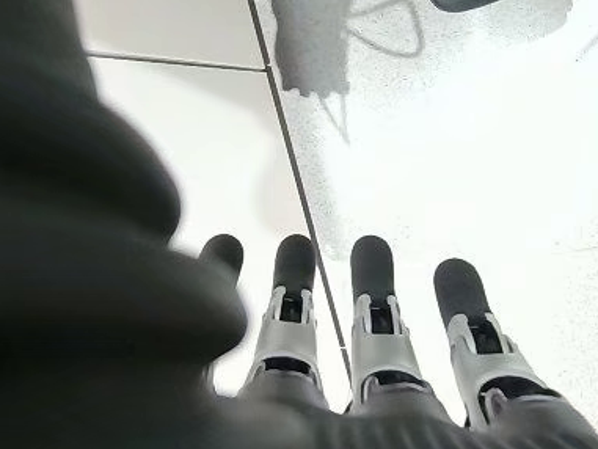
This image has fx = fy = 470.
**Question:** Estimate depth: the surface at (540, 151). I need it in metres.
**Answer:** Roughly 0.538 metres.

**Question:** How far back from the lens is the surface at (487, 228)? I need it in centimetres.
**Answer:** Around 57.2 centimetres.

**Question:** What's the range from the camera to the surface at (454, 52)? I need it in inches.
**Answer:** It's about 21.0 inches away.

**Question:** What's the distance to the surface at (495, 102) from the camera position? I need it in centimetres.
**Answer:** Estimated at 53.6 centimetres.

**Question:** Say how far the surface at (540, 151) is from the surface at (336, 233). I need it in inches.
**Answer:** About 10.0 inches.

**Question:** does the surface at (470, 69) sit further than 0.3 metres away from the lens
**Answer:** yep

